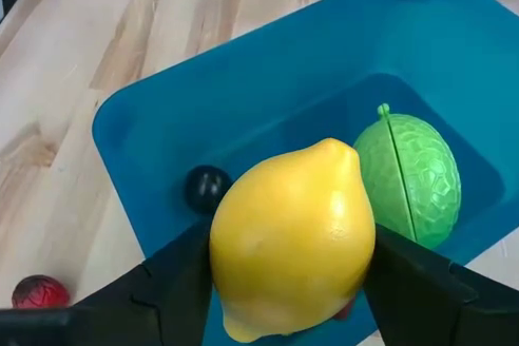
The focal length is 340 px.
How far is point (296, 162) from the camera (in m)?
0.09
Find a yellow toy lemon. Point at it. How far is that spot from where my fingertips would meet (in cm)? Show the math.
Where the fingertips would meet: pixel (293, 233), depth ≈ 10.9 cm
Yellow toy lemon: pixel (291, 244), depth ≈ 8.0 cm
Forward = object depth - fingertip depth = 8.0 - 10.9 = -2.9 cm
Right of the fingertips ≈ -0.3 cm
Down from the fingertips ≈ -0.2 cm
Straight-line distance = √(forward² + right² + down²) = √((-2.9)² + (-0.3)² + (-0.2)²) = 2.9 cm
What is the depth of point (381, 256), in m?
0.09
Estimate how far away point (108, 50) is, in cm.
24.6
